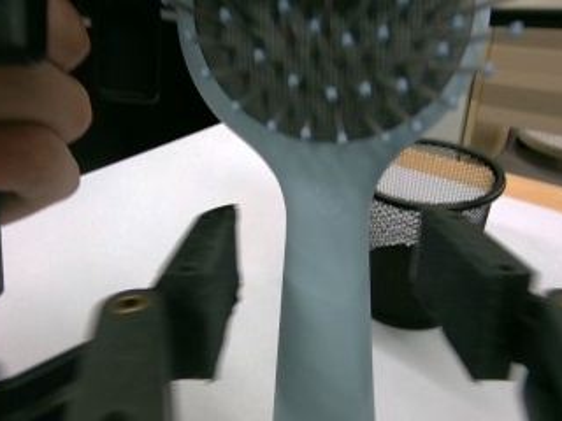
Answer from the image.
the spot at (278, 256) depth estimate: 12.5 in
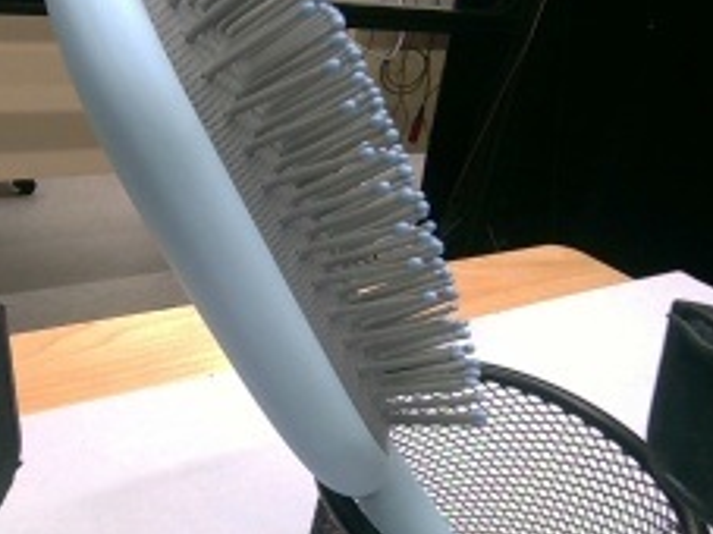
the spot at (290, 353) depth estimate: 4.0 in
